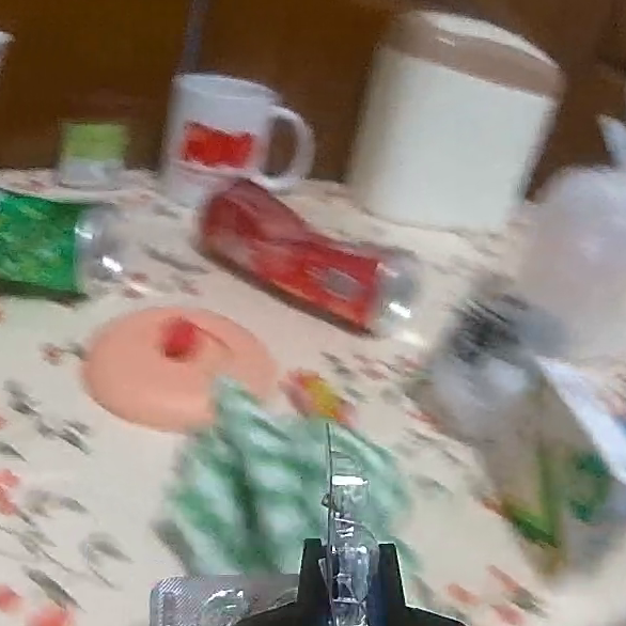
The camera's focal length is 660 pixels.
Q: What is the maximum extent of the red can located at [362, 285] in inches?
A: 6.2 inches
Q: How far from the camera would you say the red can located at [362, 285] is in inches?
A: 15.5 inches
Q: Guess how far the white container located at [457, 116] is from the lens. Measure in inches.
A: 21.8 inches
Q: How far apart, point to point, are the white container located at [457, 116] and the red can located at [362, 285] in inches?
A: 10.5 inches
